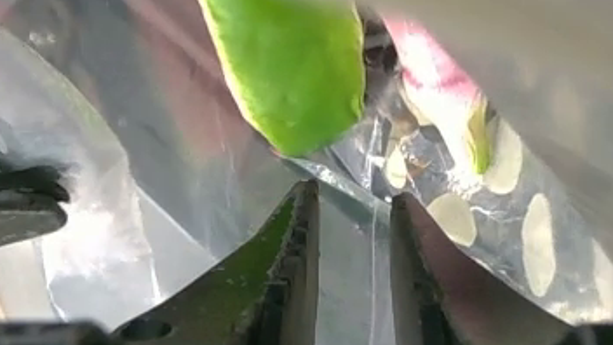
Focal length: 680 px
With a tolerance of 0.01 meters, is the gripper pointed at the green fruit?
no
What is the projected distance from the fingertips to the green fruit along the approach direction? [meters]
approximately 0.069 meters
